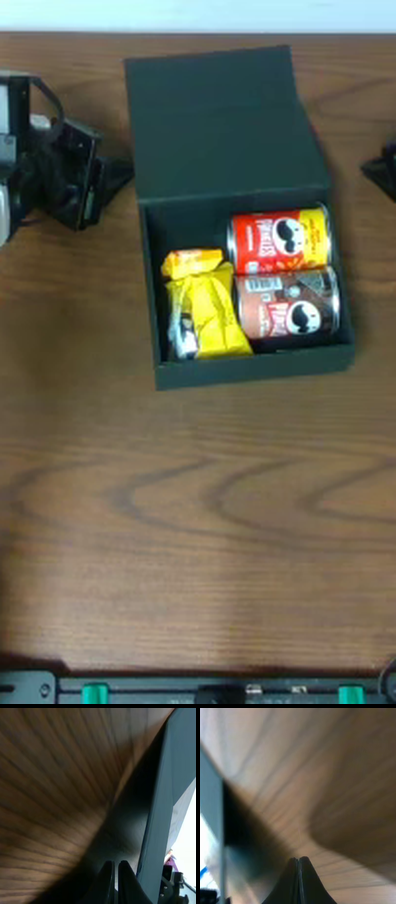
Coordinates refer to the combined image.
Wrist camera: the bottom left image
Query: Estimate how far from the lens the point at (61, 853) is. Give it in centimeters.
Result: approx. 11.8 cm
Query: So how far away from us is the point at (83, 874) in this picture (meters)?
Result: approx. 0.171 m
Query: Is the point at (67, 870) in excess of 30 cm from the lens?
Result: no
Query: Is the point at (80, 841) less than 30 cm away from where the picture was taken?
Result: yes
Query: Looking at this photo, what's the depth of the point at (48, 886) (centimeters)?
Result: approx. 13.3 cm
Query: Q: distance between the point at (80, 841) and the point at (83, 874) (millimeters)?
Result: approx. 60 mm
